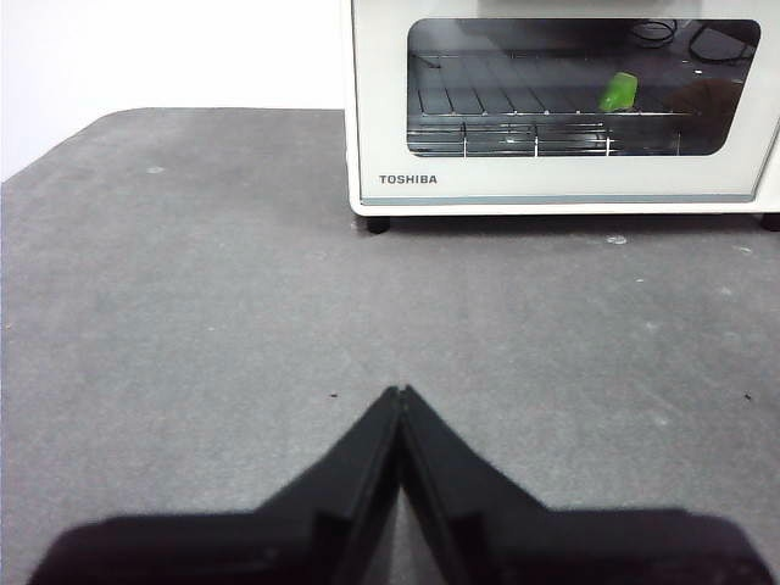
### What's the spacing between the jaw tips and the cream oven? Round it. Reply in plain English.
The separation between the fingertips and the cream oven measures 11 inches.

